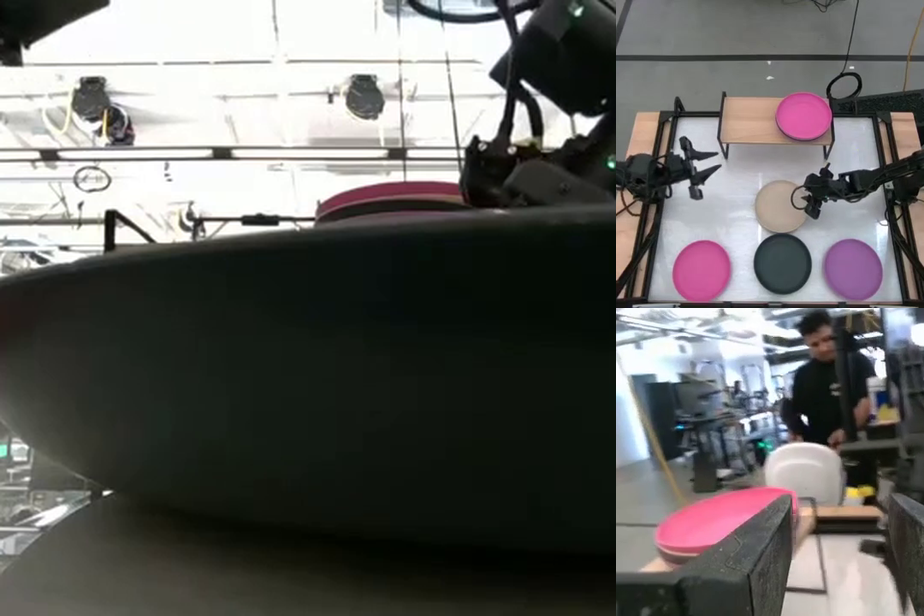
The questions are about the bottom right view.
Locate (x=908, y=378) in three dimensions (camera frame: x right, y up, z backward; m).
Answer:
(0.244, 0.147, -0.519)

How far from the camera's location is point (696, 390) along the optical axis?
4.249 metres

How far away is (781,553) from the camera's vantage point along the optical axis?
3.32 inches

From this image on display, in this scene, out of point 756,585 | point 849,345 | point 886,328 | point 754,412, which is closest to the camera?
point 756,585

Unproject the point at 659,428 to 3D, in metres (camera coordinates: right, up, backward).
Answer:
(-1.674, 0.514, -5.077)

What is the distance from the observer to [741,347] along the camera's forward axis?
5.228m

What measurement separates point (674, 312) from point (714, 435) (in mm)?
1937

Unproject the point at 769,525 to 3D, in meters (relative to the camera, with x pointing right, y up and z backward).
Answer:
(0.000, -0.016, -0.081)

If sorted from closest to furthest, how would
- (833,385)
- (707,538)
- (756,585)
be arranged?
(756,585) → (707,538) → (833,385)

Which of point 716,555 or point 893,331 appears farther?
point 893,331

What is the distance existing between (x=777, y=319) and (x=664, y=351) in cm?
196.5

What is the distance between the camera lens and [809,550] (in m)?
0.702

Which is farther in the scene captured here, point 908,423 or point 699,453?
point 699,453

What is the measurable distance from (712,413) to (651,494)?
131.5 centimetres

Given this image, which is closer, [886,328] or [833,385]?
[886,328]

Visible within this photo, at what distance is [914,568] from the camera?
0.080m

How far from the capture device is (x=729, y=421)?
4.288 m

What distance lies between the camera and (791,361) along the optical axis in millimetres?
5129

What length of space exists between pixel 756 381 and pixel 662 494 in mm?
2256

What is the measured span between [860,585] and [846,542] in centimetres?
16.4

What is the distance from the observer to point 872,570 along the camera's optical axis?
581 millimetres

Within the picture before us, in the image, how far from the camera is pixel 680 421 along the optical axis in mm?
4161

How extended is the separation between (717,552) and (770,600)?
19 millimetres
